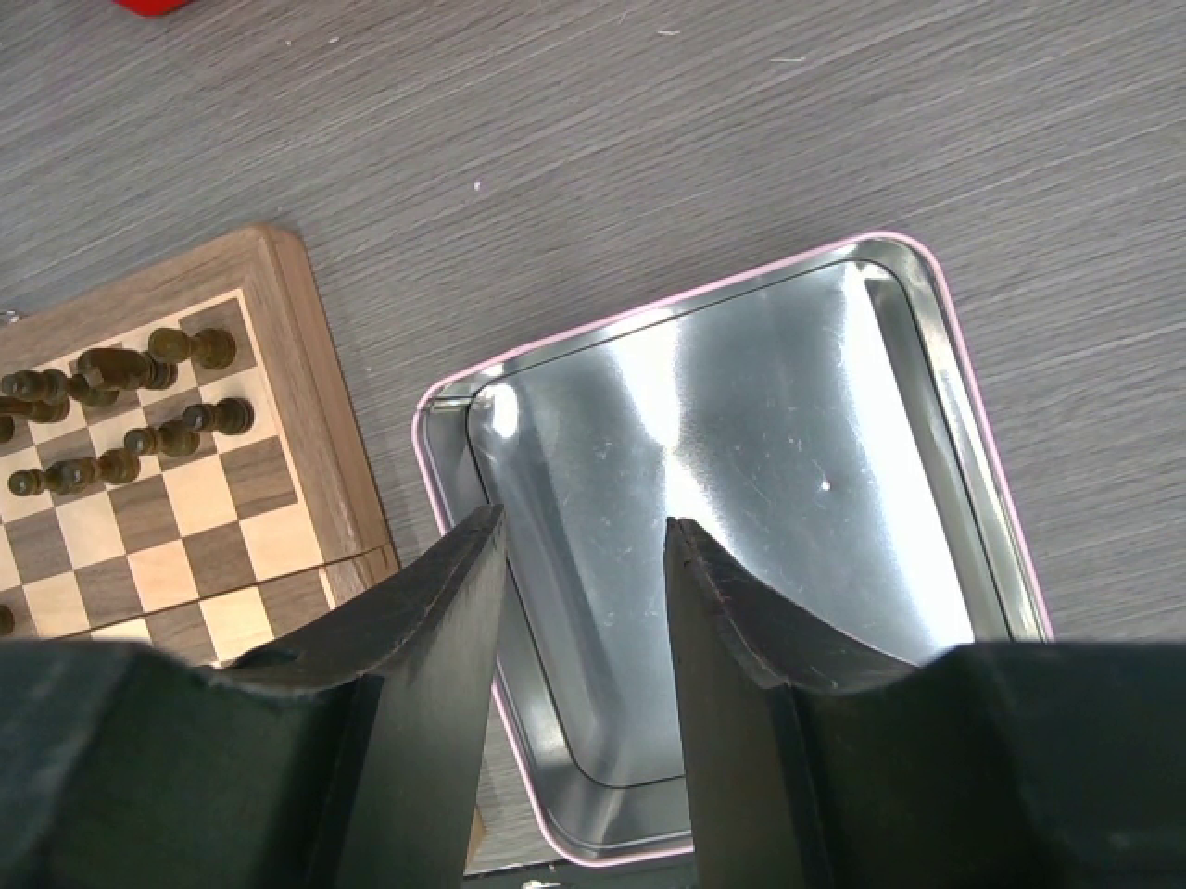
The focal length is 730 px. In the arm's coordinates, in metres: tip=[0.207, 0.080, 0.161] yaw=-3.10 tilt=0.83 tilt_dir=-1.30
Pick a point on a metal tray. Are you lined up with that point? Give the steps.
Metal tray: pixel (788, 406)
Spot straight below the gripper: (675, 464)
Error right in the picture ≈ 0.043 m
Error up in the picture ≈ 0.024 m
Picture right, in the arm's axes = (cos(yaw), sin(yaw)) = (cos(-3.10), sin(-3.10)) = (-0.999, -0.042)
Picture up, in the arm's axes = (-sin(yaw), cos(yaw)) = (0.042, -0.999)
Move = error right × picture right + error up × picture up = 0.043 × (-0.999, -0.042) + 0.024 × (0.042, -0.999) = (-0.042, -0.026) m
New position = tip + move = (0.207, 0.080) + (-0.042, -0.026) = (0.165, 0.054) m
Length of the move = √((-0.042)² + (-0.026)²) = 0.049 m
Lined up (within 0.02 m)? 0.049 ≥ 0.02, so no
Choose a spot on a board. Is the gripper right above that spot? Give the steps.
Board: pixel (241, 538)
Spot straight below the gripper: (675, 464)
Error right in the picture ≈ -0.181 m
Error up in the picture ≈ -0.035 m
Picture right, in the arm's axes = (cos(yaw), sin(yaw)) = (cos(-3.10), sin(-3.10)) = (-0.999, -0.042)
Picture up, in the arm's axes = (-sin(yaw), cos(yaw)) = (0.042, -0.999)
Move = error right × picture right + error up × picture up = -0.181 × (-0.999, -0.042) + (-0.035) × (0.042, -0.999) = (0.179, 0.043) m
New position = tip + move = (0.207, 0.080) + (0.179, 0.043) = (0.386, 0.123) m
Length of the move = √(0.179² + 0.043²) = 0.184 m
Lined up (within 0.02 m)? 0.184 ≥ 0.02, so no
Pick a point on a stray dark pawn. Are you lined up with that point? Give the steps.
Stray dark pawn: pixel (108, 369)
Spot straight below the gripper: (675, 464)
Error right in the picture ≈ -0.212 m
Error up in the picture ≈ 0.036 m
Picture right, in the arm's axes = (cos(yaw), sin(yaw)) = (cos(-3.10), sin(-3.10)) = (-0.999, -0.042)
Picture up, in the arm's axes = (-sin(yaw), cos(yaw)) = (0.042, -0.999)
Move = error right × picture right + error up × picture up = -0.212 × (-0.999, -0.042) + 0.036 × (0.042, -0.999) = (0.213, -0.027) m
New position = tip + move = (0.207, 0.080) + (0.213, -0.027) = (0.420, 0.053) m
Length of the move = √(0.213² + (-0.027)²) = 0.215 m
Lined up (within 0.02 m)? 0.215 ≥ 0.02, so no
